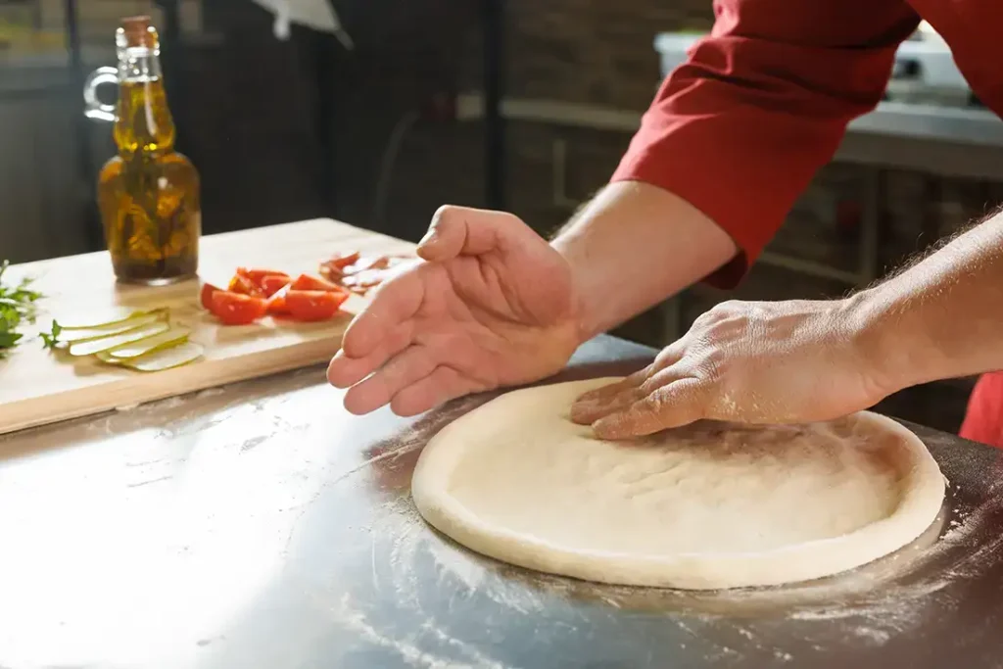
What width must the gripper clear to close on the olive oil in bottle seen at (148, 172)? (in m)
0.08 m
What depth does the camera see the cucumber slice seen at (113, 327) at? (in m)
1.26 m
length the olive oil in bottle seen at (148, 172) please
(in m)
0.22 m
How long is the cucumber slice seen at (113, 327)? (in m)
0.08 m
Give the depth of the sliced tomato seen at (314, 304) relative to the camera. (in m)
1.29 m
